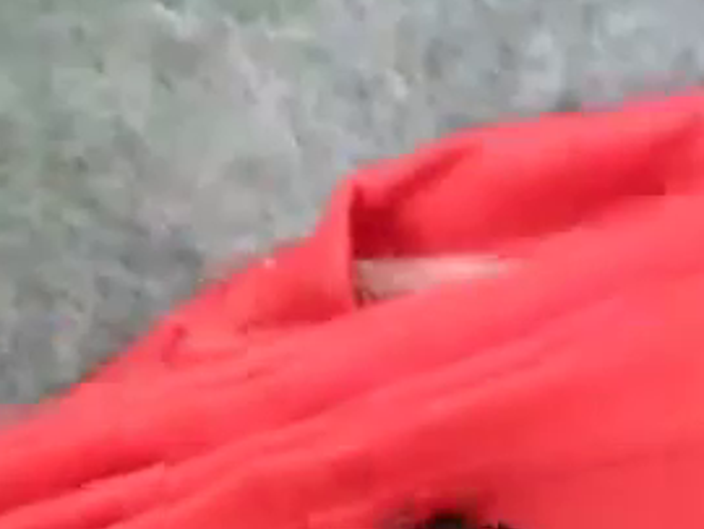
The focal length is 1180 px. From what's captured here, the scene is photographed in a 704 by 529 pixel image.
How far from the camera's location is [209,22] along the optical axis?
13.9cm

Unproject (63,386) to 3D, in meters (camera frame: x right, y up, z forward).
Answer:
(-0.036, -0.016, 0.156)

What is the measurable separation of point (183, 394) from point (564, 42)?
0.193 feet

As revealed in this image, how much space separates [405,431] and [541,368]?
0.017m

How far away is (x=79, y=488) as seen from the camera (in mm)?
144

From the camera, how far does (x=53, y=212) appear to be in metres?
0.149

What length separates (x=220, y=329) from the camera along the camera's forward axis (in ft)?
0.459

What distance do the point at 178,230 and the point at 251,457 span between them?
0.030m

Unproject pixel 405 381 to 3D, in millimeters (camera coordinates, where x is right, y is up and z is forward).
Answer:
(6, -13, 132)

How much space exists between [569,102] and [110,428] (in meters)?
0.065

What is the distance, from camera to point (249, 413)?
0.449 feet

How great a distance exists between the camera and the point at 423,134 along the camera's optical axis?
0.460 feet

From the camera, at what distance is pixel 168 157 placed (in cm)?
14.6

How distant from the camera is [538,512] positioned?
0.465 feet

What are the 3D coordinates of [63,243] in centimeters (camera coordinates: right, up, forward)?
(-3.4, 0.2, 15.1)

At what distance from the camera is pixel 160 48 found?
141 mm

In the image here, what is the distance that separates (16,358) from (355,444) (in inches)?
1.90
